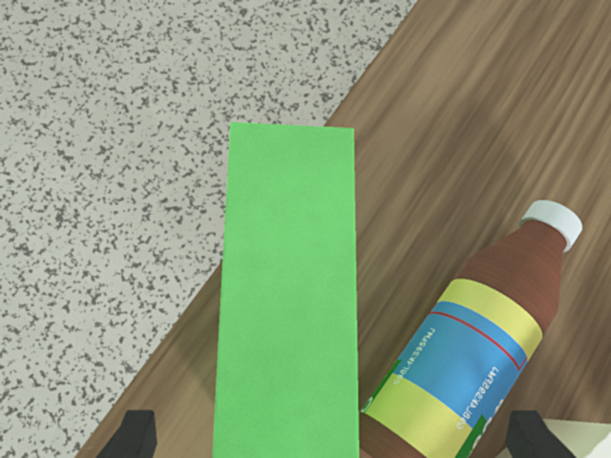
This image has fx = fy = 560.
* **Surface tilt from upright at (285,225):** 90 degrees
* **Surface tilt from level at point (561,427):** 90 degrees
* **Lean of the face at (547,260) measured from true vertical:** 65 degrees
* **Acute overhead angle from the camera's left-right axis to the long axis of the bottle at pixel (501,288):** 52 degrees
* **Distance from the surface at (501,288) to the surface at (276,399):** 15.7 cm
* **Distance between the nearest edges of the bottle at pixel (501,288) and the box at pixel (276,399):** 1.4 cm
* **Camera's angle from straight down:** 17 degrees
